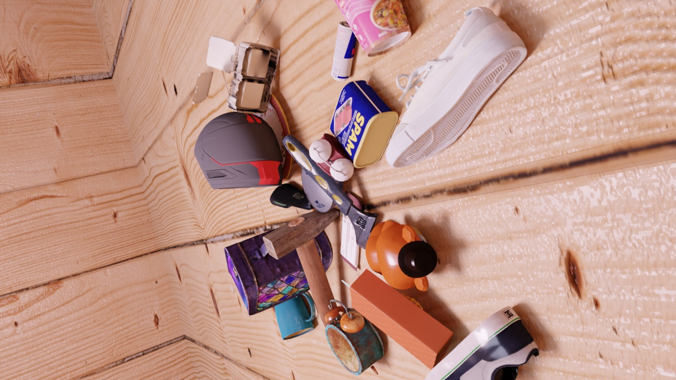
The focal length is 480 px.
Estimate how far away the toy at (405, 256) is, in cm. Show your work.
Endpoints: (366, 242), (435, 268)
True size ≈ 11.6 cm
Size in the image = √((435 − 366)² + (268 − 242)²) = 74 px
Distance = focal length × true size ÷ size in the image = 480 × 11.6 ÷ 74 = 75.2 cm
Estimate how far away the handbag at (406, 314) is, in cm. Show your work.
Endpoints: (354, 281), (444, 352)
True size ≈ 19.2 cm
Size in the image = √((444 − 354)² + (352 − 281)²) = 115 px
Distance = focal length × true size ÷ size in the image = 480 × 19.2 ÷ 115 = 80.1 cm
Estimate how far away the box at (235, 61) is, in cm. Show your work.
Endpoints: (196, 81), (271, 97)
True size ≈ 15.8 cm
Size in the image = √((271 − 196)² + (97 − 81)²) = 77 px
Distance = focal length × true size ÷ size in the image = 480 × 15.8 ÷ 77 = 98.5 cm
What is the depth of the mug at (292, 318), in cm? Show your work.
Endpoints: (277, 323), (315, 309)
True size ≈ 10.2 cm
Size in the image = √((315 − 277)² + (323 − 309)²) = 40 px
Distance = focal length × true size ÷ size in the image = 480 × 10.2 ÷ 40 = 122.4 cm
